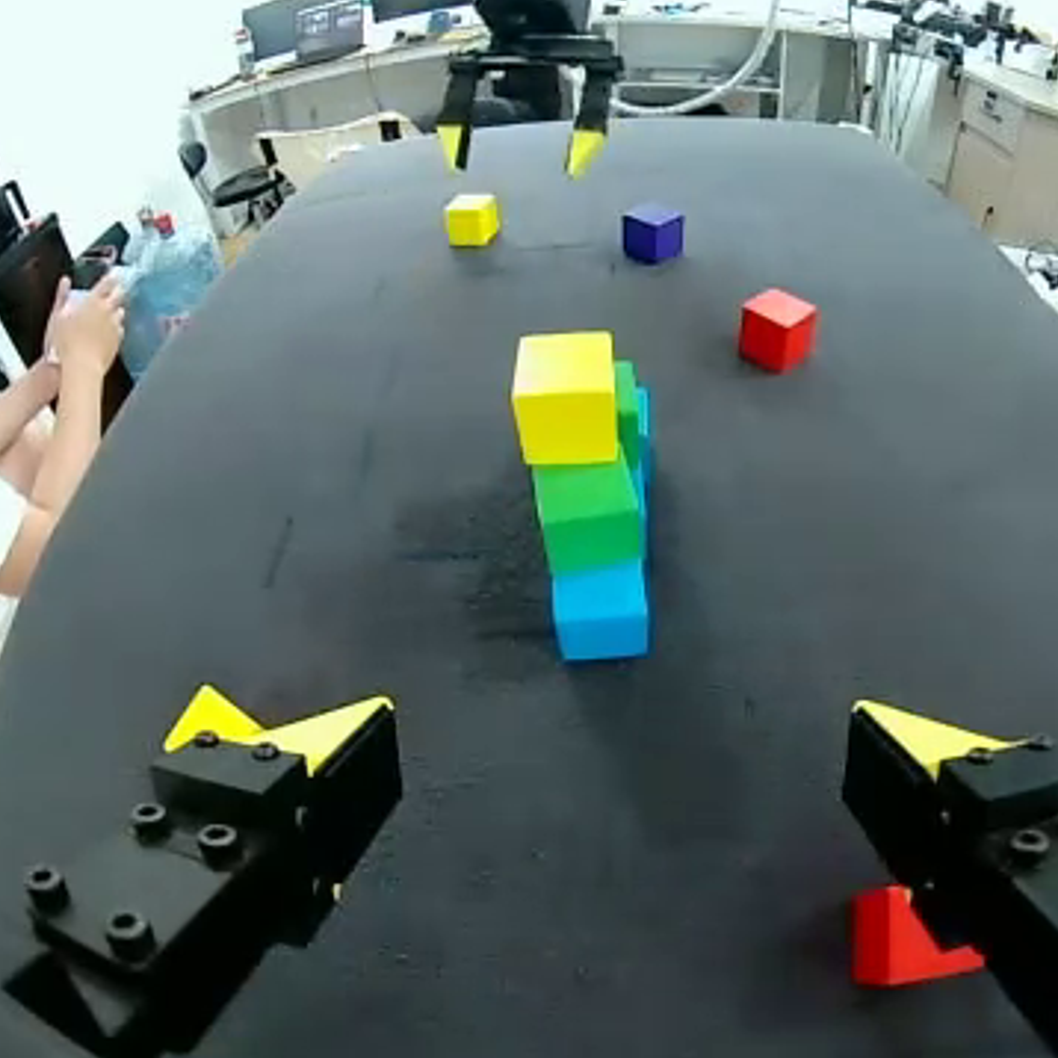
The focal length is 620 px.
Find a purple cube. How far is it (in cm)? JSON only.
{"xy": [654, 231], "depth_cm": 39.1}
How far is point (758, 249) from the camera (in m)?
0.42
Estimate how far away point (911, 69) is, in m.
1.87
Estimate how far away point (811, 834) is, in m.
0.17
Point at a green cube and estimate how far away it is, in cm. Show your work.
Pixel: (586, 500)
Edges: (582, 464), (597, 567)
Size in the image = √((597 − 582)² + (567 − 464)²) = 104 px
Physical size ≈ 3.4 cm
Distance = focal length × physical size / size in the image = 620 × 3.4 / 104 = 20.3 cm
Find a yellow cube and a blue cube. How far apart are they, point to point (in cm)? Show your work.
Yellow cube: pixel (568, 367), depth ≈ 18.9 cm
Blue cube: pixel (601, 604), depth ≈ 20.2 cm
Difference in the image plane ≈ 7.6 cm
Depth difference = 20.2 − 18.9 = 1.3 cm
Distance = √(difference in the image plane² + depth difference²) = √(7.6² + 1.3²) = 7.7 cm
